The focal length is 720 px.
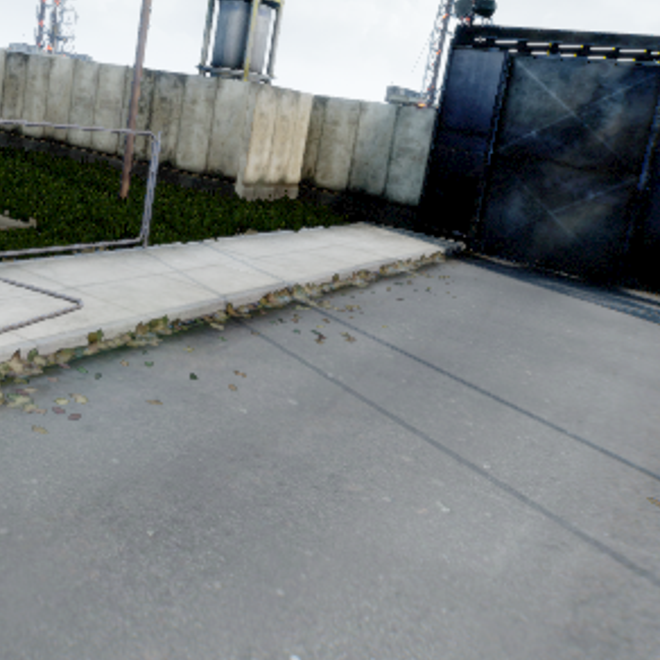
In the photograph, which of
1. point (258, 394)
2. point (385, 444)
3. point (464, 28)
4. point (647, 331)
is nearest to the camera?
point (385, 444)

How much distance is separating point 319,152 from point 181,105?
185 inches

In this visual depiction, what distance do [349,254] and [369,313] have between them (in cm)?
415

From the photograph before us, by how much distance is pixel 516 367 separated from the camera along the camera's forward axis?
36.1ft

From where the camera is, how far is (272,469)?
658 cm

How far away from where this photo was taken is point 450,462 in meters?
7.49

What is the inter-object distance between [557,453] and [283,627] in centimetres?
443

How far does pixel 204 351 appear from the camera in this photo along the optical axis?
9.06 metres

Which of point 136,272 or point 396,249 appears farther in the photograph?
point 396,249

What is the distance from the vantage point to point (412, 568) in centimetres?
564

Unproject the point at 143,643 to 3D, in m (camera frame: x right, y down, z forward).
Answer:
(-1.08, 1.74, 4.32)

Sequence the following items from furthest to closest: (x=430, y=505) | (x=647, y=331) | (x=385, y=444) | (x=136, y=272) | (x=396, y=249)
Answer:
(x=396, y=249)
(x=647, y=331)
(x=136, y=272)
(x=385, y=444)
(x=430, y=505)

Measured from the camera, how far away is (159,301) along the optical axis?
10.0 metres

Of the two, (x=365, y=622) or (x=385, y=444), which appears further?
(x=385, y=444)

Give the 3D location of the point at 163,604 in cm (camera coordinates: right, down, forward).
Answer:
(-104, 165, 465)

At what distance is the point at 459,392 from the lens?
9496 millimetres

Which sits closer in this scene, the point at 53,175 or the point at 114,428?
the point at 114,428

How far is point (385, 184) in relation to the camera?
2203cm

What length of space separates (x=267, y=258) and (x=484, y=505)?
838 centimetres

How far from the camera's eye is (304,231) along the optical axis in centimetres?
1832

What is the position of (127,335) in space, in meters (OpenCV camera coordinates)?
(-2.55, 0.05, 8.91)

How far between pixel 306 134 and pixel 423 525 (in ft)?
60.5

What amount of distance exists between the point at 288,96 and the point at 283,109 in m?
0.45
